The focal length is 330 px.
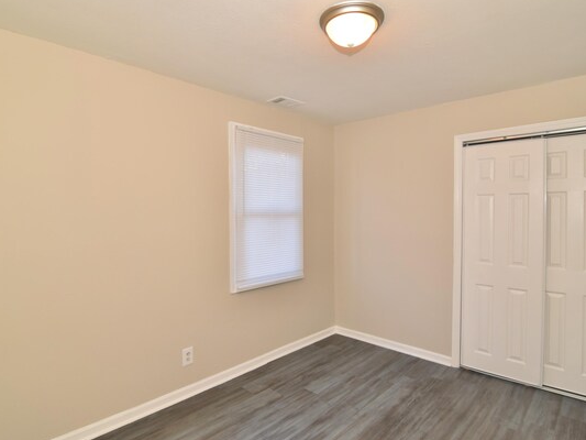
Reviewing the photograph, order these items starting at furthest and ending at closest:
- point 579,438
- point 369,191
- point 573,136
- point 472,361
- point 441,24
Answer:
1. point 369,191
2. point 472,361
3. point 573,136
4. point 579,438
5. point 441,24

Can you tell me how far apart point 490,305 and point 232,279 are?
91.0 inches

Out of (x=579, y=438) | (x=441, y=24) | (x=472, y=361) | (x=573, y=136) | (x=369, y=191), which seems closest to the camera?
(x=441, y=24)

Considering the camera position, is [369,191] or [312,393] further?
[369,191]

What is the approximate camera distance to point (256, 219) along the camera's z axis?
10.1ft

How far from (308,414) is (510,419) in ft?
4.71

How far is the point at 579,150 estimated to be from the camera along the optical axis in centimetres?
256

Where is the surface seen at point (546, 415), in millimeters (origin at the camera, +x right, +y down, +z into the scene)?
(1835, 1410, 2400)

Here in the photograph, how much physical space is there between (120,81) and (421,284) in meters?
3.14

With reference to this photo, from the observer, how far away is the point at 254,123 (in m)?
3.14

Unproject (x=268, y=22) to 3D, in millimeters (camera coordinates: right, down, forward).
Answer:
(-130, -1062, 1787)

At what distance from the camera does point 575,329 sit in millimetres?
2605

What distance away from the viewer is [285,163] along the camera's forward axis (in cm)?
334

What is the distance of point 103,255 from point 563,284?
3468 millimetres

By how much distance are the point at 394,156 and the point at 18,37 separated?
3130 millimetres

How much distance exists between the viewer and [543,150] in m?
2.68

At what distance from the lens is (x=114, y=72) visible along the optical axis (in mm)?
2256

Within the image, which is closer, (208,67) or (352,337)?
(208,67)

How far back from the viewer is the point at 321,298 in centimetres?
392

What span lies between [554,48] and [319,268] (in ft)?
9.14

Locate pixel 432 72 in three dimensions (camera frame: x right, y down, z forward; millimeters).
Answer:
(1021, -1081, 2426)

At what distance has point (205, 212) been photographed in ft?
9.11

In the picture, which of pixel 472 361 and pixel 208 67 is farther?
pixel 472 361
